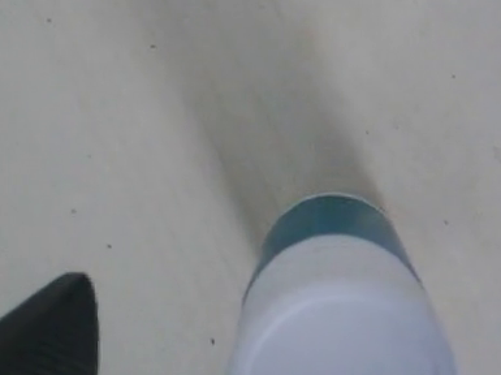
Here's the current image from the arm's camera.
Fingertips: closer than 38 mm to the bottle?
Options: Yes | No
Yes
